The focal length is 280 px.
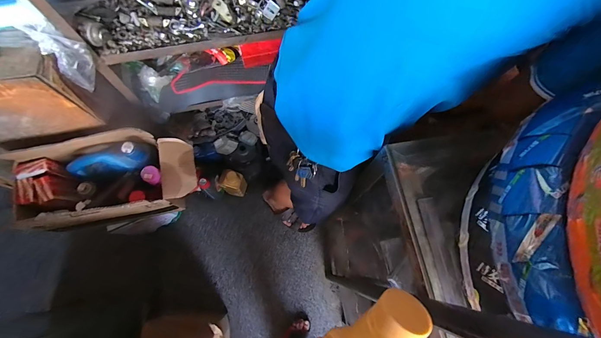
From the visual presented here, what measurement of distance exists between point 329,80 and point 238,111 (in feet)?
2.527

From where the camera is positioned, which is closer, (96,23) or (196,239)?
(96,23)

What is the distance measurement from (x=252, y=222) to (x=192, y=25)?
83.2 centimetres

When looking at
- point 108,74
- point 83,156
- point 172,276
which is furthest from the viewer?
point 172,276

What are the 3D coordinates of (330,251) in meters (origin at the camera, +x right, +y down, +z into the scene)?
(0.133, 0.359, 1.216)

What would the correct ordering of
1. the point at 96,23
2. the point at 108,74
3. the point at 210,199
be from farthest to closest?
the point at 210,199 → the point at 108,74 → the point at 96,23

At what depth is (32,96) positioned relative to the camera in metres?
0.673

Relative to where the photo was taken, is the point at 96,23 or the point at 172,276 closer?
the point at 96,23

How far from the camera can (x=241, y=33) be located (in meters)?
0.736

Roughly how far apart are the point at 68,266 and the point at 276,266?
92.2 cm

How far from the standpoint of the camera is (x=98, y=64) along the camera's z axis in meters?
0.690

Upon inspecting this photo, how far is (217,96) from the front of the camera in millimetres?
956

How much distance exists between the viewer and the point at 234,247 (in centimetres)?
125.2

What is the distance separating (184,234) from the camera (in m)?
1.240

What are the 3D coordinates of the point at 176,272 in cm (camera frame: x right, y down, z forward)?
(-51.2, 42.6, 115.3)

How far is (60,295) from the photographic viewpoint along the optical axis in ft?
3.969

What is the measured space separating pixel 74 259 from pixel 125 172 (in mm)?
721

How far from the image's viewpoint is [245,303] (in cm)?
118.9

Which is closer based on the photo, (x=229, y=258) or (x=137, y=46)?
(x=137, y=46)

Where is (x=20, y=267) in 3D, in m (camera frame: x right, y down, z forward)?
(-1.117, 0.395, 1.115)

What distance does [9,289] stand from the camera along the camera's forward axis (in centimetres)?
113.3

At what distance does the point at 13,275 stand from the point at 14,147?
2.081 ft

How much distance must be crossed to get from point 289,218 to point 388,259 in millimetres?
691
